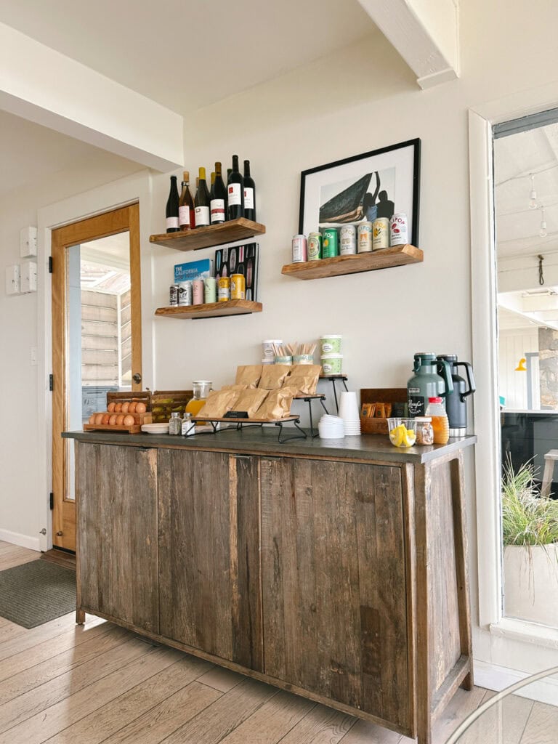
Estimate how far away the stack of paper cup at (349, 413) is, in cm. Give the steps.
Edge pixels: (346, 391), (351, 436)
Physical size ≈ 18.2 cm
Apparent size = √((351 − 346)² + (436 − 391)²) = 45 px
Focal length ≈ 540 px
Distance = focal length × physical size / apparent size = 540 × 18.2 / 45 = 218.4 cm
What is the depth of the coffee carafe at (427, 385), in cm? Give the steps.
Edge pixels: (423, 353), (423, 416)
Physical size ≈ 22.7 cm
Apparent size = 416 − 353 = 63 px
Distance = focal length × physical size / apparent size = 540 × 22.7 / 63 = 194.6 cm
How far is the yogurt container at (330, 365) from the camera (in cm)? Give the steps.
Edge pixels: (320, 364), (342, 364)
Physical size ≈ 9.4 cm
Apparent size = 342 − 320 = 22 px
Distance = focal length × physical size / apparent size = 540 × 9.4 / 22 = 230.7 cm
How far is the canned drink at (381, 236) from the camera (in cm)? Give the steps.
Edge pixels: (380, 218), (381, 249)
Physical size ≈ 12.4 cm
Apparent size = √((381 − 380)² + (249 − 218)²) = 31 px
Distance = focal length × physical size / apparent size = 540 × 12.4 / 31 = 216.0 cm
